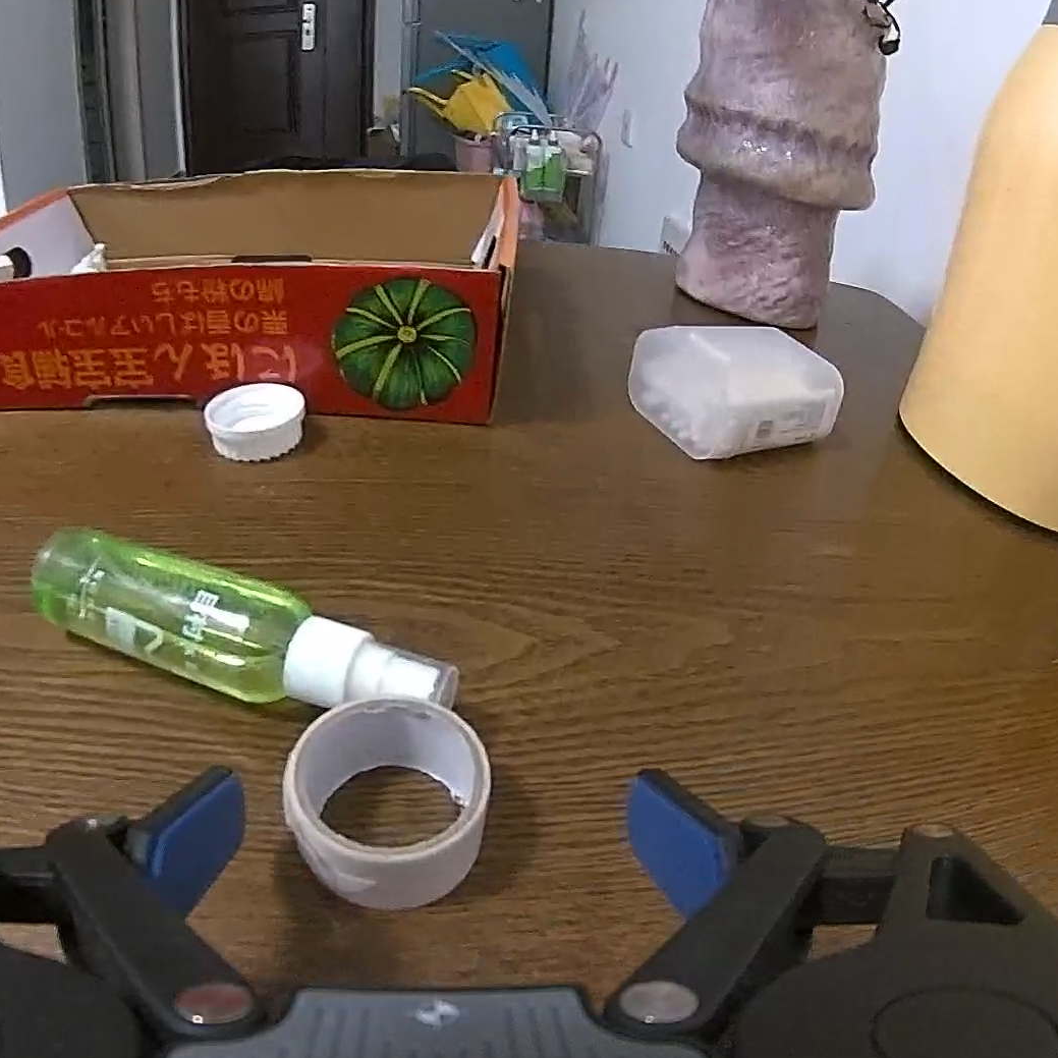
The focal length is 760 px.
The width across the white cap works out to 4cm.
A string stretched from the table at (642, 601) to the green spray bottle at (193, 626) would measure 14cm.
Measured in 3D, the distance from the red cardboard box at (193, 341) to the white cap at (255, 423) is 5cm.
Measured from the camera, the closer of the green spray bottle and the table is the green spray bottle.
